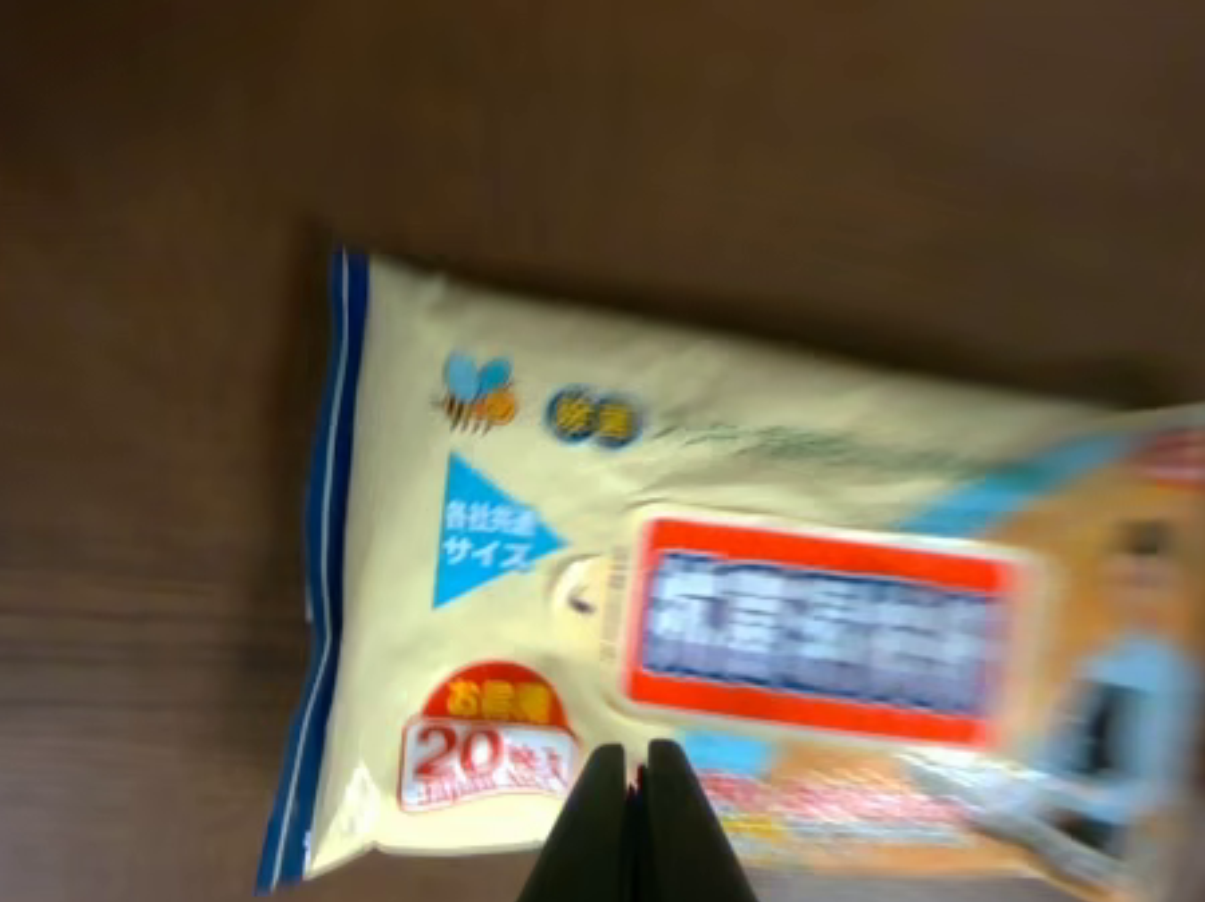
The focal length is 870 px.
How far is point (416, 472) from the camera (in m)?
0.18
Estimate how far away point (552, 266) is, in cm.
20.8
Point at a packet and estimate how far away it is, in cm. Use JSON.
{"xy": [842, 571], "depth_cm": 19.2}
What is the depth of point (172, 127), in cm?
19.2
